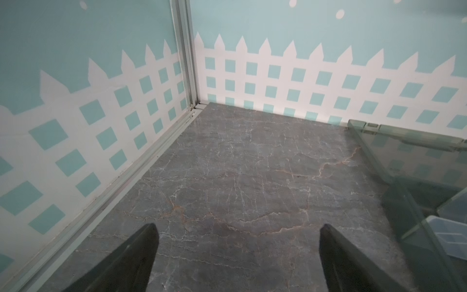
Q: How close are the fingertips to the smoky lid located at x=404, y=151, distance-wise? Tell me briefly.
A: About 426 mm straight-line.
